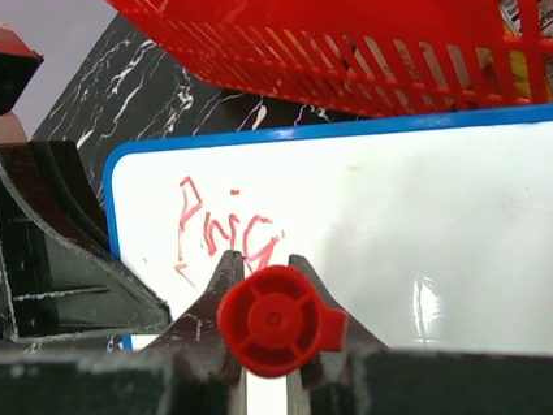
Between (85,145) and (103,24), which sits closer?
(85,145)

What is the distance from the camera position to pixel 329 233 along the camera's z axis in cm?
20.1

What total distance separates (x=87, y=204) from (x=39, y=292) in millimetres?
52

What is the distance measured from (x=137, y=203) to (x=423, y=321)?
0.14m

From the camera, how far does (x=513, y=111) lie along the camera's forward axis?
16.3 cm

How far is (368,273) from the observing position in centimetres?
19.6

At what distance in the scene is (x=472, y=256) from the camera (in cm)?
17.6

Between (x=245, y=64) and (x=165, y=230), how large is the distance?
0.632 feet

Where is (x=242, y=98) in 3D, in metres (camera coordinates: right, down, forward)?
(-0.031, -0.101, 0.471)

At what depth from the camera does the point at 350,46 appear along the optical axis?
291 mm

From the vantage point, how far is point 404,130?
0.595ft

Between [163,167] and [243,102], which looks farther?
[243,102]

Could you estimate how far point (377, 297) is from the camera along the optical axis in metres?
0.20

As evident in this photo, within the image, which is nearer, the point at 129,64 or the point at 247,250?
the point at 247,250

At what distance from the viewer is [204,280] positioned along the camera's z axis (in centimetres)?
23.5

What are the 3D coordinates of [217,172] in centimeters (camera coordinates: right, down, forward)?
(-2.5, -1.5, 22.1)

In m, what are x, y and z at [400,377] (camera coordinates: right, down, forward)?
(0.009, 0.012, 0.037)

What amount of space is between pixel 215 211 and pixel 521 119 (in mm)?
127

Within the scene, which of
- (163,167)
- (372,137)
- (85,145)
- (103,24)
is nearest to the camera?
(372,137)

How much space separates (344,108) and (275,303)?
314mm

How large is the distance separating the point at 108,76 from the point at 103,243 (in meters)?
0.40

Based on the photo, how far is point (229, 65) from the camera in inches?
16.15

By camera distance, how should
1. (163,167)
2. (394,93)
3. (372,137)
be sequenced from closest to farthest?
(372,137)
(163,167)
(394,93)
